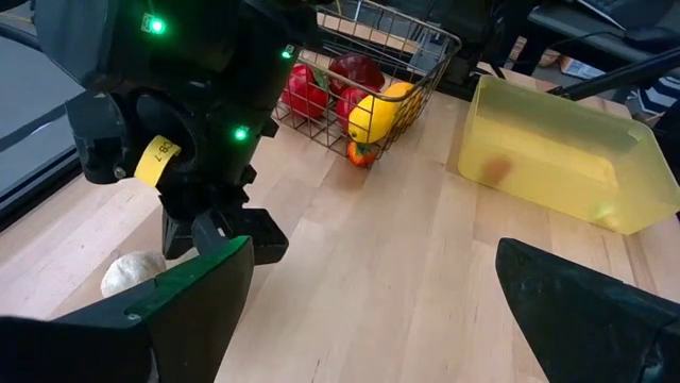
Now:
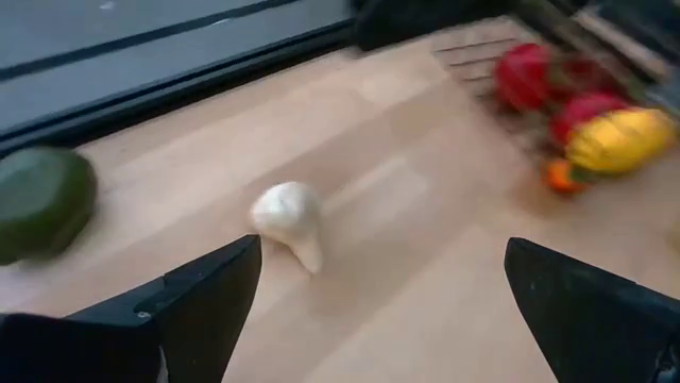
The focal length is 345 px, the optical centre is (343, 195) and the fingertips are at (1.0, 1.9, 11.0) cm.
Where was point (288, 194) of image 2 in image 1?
[127, 263]
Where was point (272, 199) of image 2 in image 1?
[113, 272]
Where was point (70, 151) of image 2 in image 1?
out of view
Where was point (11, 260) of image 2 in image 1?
out of view
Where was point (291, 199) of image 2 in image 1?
[130, 266]
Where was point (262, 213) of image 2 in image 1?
[106, 286]
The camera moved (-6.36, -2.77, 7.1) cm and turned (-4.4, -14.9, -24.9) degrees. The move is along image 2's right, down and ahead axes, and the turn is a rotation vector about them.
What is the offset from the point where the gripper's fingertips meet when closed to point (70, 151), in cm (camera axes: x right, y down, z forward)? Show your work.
In image 1: out of view, so can't triangulate
Estimated depth ≈ 21.9 cm
Right of the camera ≈ -17.5 cm
Down from the camera ≈ -2.8 cm
Offset = (right, down, depth) - fingertips = (-17.5, -2.8, 21.9) - (1.0, 1.9, 11.0) = (-18.5, -4.7, 10.9) cm
Between the fingers? no
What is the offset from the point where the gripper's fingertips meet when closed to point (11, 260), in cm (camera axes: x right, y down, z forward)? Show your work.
In image 1: out of view, so can't triangulate
Estimated depth ≈ 19.5 cm
Right of the camera ≈ -19.0 cm
Down from the camera ≈ 3.7 cm
Offset = (right, down, depth) - fingertips = (-19.0, 3.7, 19.5) - (1.0, 1.9, 11.0) = (-20.0, 1.8, 8.5) cm
Between the fingers? no
